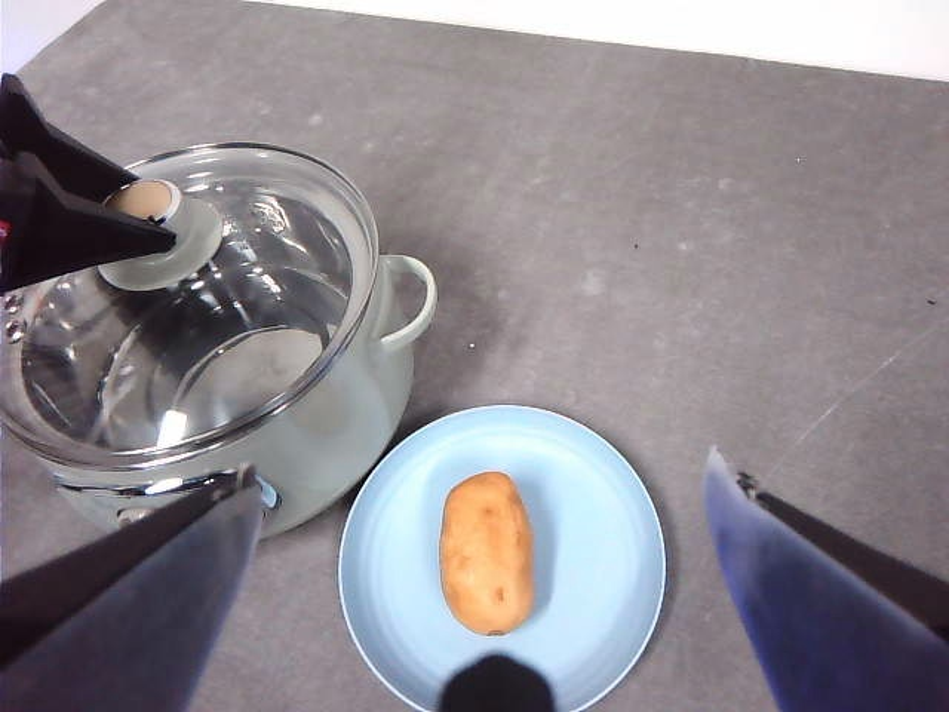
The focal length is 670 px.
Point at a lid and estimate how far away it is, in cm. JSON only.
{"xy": [251, 295], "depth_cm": 51.6}
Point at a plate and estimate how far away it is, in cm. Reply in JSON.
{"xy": [593, 549], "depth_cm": 42.5}
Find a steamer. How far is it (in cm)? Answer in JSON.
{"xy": [355, 401], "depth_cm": 40.3}
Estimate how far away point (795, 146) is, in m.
0.615
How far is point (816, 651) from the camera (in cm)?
9.4
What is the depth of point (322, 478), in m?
0.412
